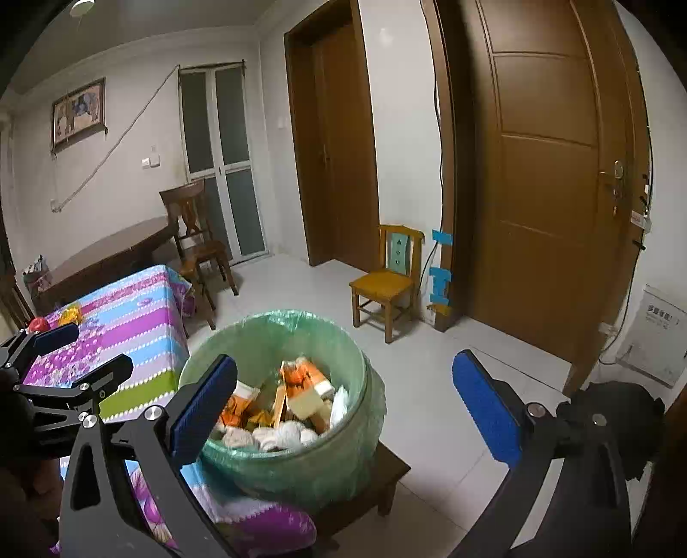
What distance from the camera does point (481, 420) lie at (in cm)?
8.2

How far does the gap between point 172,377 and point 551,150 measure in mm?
1557

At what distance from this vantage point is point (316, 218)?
94.01 inches

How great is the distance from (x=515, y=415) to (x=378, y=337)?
4.777 feet

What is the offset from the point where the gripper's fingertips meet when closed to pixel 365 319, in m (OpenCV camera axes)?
(0.130, 0.174, 1.542)

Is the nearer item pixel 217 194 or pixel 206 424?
pixel 206 424

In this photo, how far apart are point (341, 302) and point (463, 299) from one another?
838 millimetres

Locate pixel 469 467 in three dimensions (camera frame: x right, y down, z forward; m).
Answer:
(0.459, 0.668, 0.722)

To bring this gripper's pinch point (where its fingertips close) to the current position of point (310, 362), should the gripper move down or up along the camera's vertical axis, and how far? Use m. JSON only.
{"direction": "down", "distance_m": 0.083}

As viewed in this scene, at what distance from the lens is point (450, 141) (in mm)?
1046

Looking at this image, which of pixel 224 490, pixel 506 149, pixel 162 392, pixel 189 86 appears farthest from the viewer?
pixel 189 86

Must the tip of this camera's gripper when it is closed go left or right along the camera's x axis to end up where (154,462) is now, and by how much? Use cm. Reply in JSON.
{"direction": "left", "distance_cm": 5.2}

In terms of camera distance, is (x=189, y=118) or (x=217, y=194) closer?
(x=189, y=118)

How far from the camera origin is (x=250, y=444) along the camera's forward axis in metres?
0.27

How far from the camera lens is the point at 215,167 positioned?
7.442 ft

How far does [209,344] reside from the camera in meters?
0.35

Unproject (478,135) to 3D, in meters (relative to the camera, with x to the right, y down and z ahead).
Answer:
(0.722, -0.810, 1.120)

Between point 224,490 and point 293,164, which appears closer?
point 224,490

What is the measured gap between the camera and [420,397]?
107.5cm

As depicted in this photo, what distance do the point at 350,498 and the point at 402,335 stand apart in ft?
4.01

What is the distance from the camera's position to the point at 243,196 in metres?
2.60

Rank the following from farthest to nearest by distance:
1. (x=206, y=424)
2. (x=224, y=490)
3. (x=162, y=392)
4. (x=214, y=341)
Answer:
(x=214, y=341) → (x=162, y=392) → (x=224, y=490) → (x=206, y=424)

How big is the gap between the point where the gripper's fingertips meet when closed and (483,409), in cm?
7.1

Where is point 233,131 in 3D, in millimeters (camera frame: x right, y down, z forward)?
(-1153, -1598, 2223)

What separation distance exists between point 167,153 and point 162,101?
55.5 cm

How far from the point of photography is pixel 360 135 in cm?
168.7

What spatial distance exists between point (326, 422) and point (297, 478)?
0.377ft
